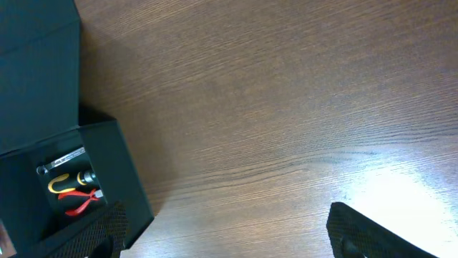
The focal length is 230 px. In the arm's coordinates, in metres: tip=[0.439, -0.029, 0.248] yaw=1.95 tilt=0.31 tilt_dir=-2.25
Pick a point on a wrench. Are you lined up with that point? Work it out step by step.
Wrench: at (44, 168)
Where the gripper would land: (254, 124)
Offset right in the image ≈ -0.366 m
Offset up in the image ≈ -0.087 m
Image right, in the arm's axes = (cos(yaw), sin(yaw)) = (cos(1.95), sin(1.95)) = (-0.370, 0.929)
Image up, in the arm's axes = (-sin(yaw), cos(yaw)) = (-0.929, -0.370)
Move = offset right * image right + offset up * image up = -0.366 * (-0.370, 0.929) + (-0.087) * (-0.929, -0.370) = (0.216, -0.308) m
New position = tip + move = (0.439, -0.029) + (0.216, -0.308) = (0.655, -0.337) m
Distance to move = sqrt(0.216^2 + (-0.308)^2) = 0.376 m
Lined up (within 0.02 m)? 0.376 >= 0.02, so no
